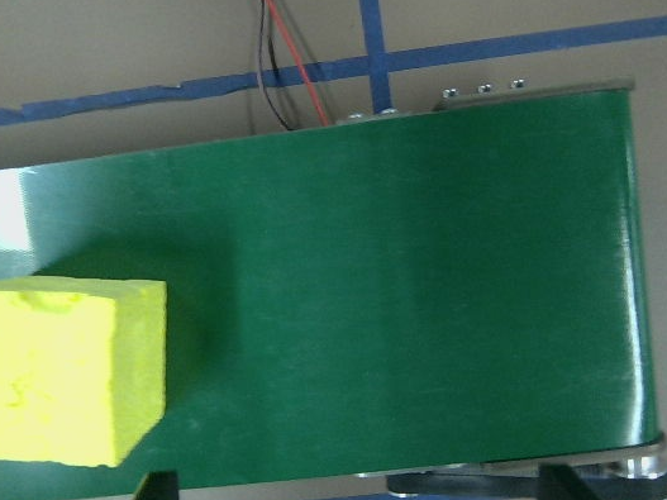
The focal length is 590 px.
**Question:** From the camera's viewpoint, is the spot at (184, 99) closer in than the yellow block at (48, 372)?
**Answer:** No.

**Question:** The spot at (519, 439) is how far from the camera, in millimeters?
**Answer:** The depth is 251 mm.

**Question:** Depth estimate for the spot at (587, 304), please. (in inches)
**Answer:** It's roughly 9.8 in from the lens.

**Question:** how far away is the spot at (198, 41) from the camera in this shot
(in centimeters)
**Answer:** 31.4 cm.

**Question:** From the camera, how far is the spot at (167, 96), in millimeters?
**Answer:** It's about 316 mm away.

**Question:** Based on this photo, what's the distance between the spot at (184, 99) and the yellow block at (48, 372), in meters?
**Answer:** ~0.171 m

